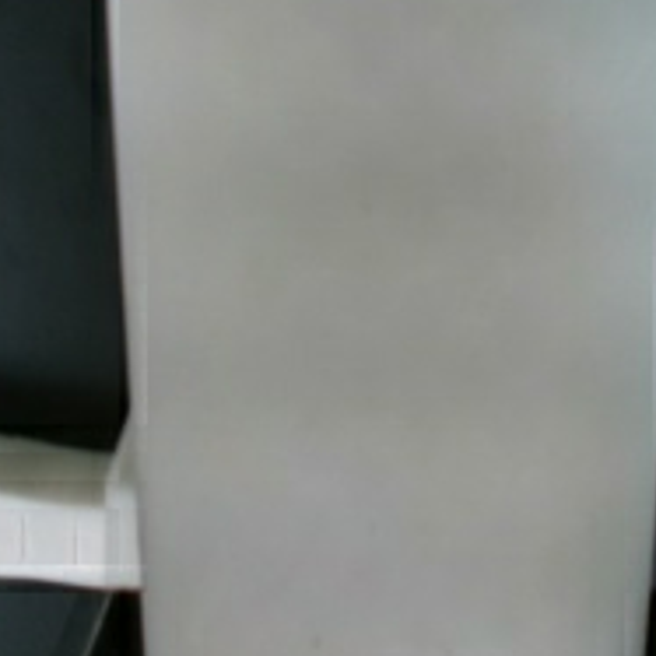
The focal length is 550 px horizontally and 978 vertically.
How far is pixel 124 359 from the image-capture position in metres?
0.254

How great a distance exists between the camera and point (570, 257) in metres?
0.066

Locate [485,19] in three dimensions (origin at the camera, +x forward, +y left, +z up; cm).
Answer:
(6.3, -1.8, 2.0)

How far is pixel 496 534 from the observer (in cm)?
7.0

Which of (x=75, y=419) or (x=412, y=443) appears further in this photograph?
(x=75, y=419)

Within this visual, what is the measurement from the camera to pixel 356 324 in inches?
2.64

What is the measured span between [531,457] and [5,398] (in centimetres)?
24.9

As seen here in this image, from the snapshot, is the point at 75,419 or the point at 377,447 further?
the point at 75,419

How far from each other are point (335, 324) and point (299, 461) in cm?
1.1

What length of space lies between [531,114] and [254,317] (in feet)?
0.116

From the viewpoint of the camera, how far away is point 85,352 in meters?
0.251

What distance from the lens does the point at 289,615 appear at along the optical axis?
7.1 centimetres

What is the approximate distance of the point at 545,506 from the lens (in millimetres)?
70

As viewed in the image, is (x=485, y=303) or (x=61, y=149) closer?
(x=485, y=303)

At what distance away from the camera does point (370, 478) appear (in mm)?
69

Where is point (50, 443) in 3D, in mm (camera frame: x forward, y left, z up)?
(257, 126, -30)

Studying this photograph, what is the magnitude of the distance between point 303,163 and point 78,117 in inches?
7.88

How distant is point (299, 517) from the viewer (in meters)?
0.070

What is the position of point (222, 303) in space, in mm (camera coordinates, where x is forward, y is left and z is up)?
(67, 13, 2)

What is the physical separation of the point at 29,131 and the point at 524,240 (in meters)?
0.226
